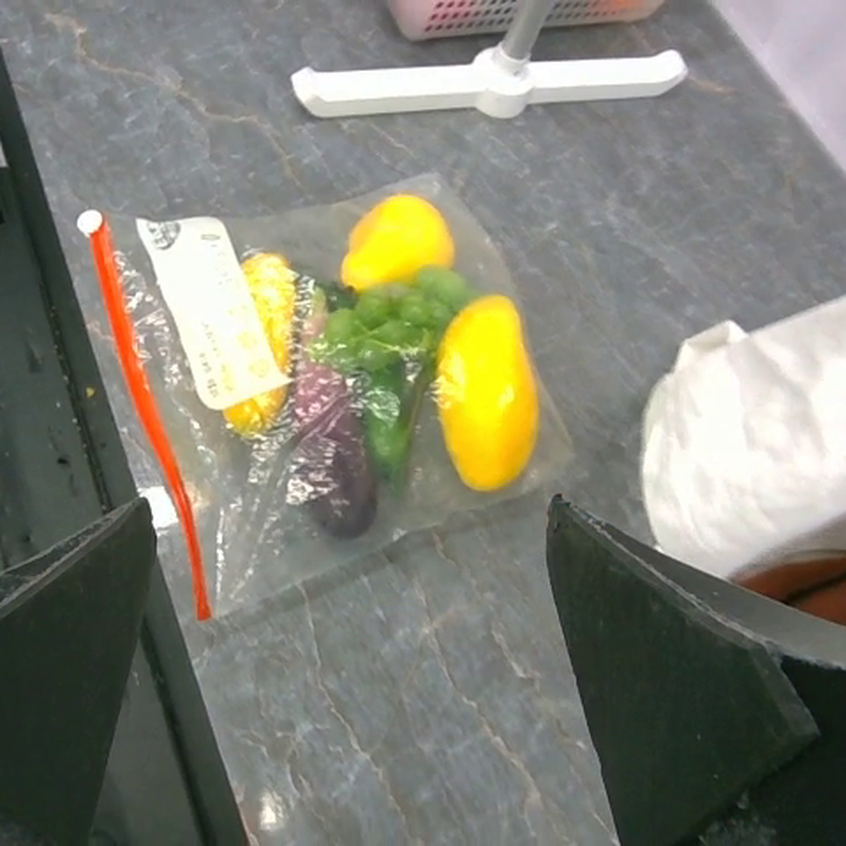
Q1. Straight-line distance, the purple eggplant @ x=332, y=474 to the white label @ x=203, y=282, in mm? Tell me briefly.
A1. Somewhere around 143 mm.

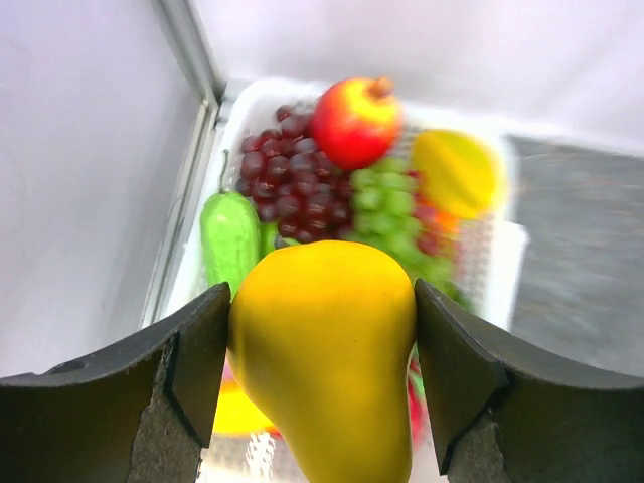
Q2. Straight-line distance, the yellow pear-shaped fruit @ x=323, y=312 to the food @ x=356, y=121, in mm? Tell me briefly.
A2. Somewhere around 225 mm.

